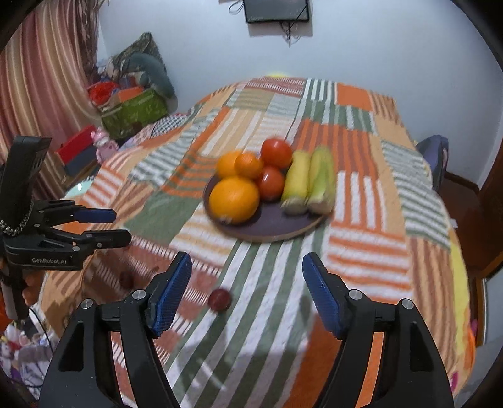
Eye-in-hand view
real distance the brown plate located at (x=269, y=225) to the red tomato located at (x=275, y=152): 10.1 cm
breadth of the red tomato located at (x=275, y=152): 4.5 cm
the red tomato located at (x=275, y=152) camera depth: 25.9 cm
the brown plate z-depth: 24.1 cm
